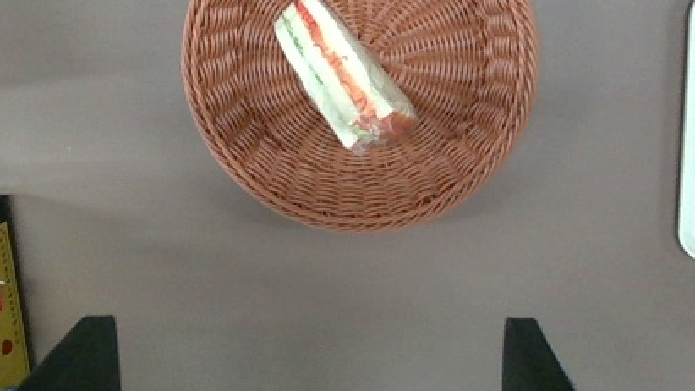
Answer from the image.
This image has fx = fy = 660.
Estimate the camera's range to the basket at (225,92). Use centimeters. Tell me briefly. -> The basket at (225,92) appears at a camera distance of 57.6 cm.
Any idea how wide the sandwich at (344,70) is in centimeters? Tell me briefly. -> The sandwich at (344,70) is roughly 5.5 cm across.
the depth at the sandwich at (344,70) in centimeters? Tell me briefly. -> The depth of the sandwich at (344,70) is 49.7 cm.
